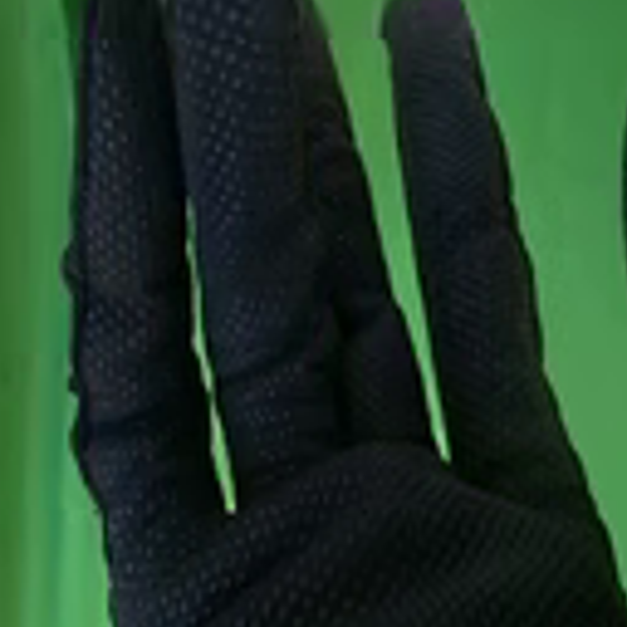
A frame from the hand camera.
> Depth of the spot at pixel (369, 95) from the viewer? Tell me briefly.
Around 63.4 cm.
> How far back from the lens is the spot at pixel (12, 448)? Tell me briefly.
Approximately 75.5 cm.
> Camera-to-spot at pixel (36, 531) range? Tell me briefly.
Depth: 78.4 cm.
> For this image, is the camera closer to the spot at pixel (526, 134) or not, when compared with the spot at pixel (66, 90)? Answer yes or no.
yes
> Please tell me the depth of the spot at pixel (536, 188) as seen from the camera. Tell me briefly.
Close to 63.8 cm.
